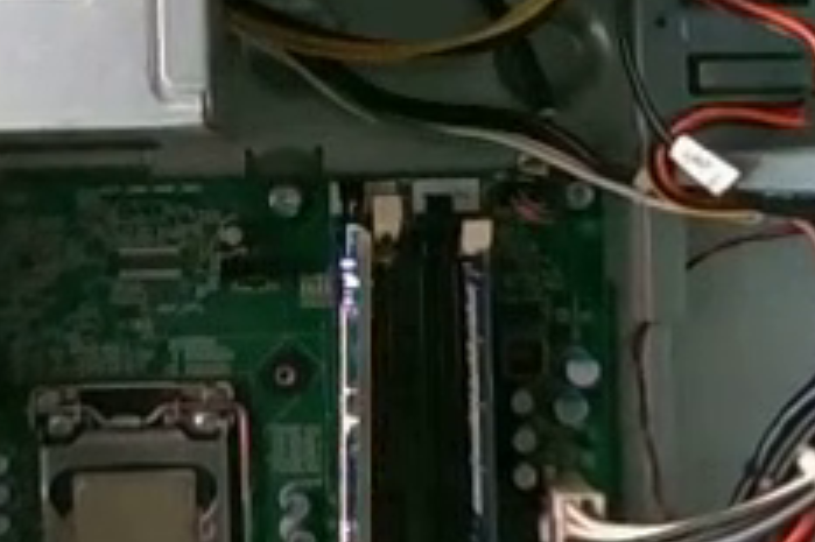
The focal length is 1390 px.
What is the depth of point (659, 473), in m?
0.350
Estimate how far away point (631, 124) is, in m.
0.355
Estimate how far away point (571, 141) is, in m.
0.337
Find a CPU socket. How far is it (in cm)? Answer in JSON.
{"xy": [134, 456], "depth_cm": 33.8}
